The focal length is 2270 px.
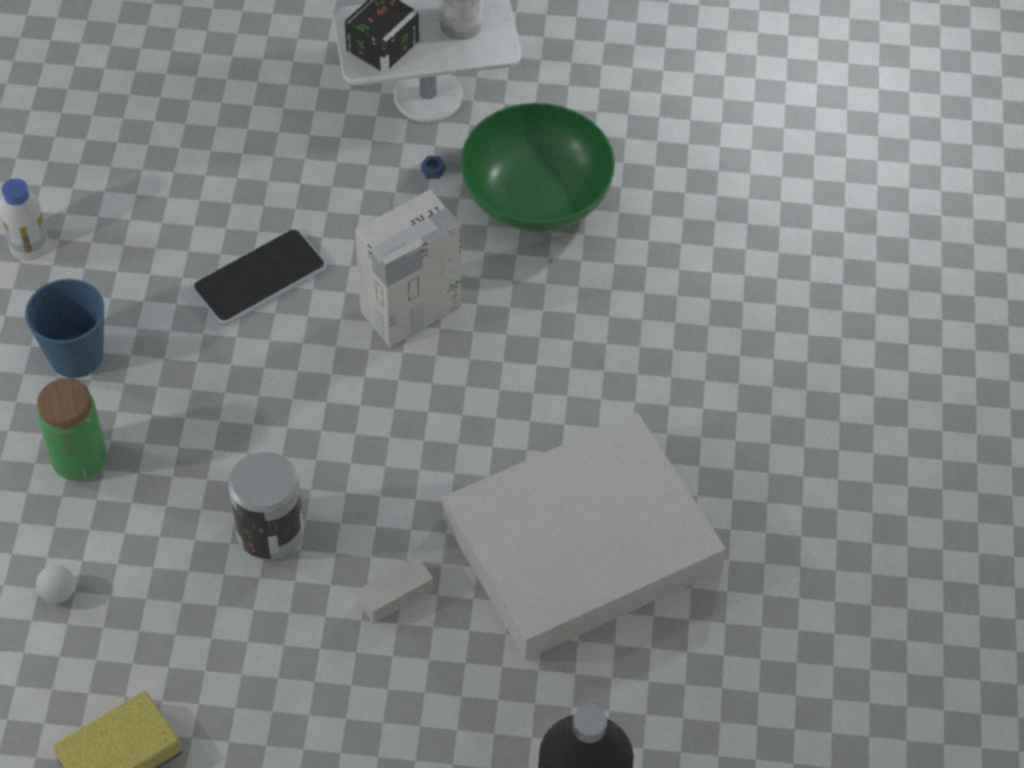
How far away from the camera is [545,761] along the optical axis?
2086 mm

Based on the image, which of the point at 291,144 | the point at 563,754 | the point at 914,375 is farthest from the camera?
the point at 291,144

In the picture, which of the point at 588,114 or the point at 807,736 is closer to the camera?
the point at 807,736

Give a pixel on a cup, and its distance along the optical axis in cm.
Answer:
(68, 325), 261.8 cm

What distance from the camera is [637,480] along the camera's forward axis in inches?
97.82

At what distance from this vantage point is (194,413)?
8.458ft

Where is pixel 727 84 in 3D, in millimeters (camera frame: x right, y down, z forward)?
(271, -377, 2864)

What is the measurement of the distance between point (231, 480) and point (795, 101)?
913 mm

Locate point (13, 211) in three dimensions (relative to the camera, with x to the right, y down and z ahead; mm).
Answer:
(-575, -199, 2625)

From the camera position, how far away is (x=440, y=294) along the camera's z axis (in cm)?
261.6

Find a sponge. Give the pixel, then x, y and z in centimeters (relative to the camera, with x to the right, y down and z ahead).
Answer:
(122, 739), at (-39.7, 36.3, 232.0)

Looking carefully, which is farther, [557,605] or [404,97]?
[404,97]

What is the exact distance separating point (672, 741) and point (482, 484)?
0.349 metres

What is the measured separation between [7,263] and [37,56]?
12.83 inches

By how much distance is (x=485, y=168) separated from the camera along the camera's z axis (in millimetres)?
2760

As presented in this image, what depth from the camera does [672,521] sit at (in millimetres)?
2457

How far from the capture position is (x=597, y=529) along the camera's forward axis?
2.450 metres

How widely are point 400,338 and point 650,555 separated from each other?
0.415 meters

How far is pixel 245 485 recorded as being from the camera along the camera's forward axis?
239.8 centimetres
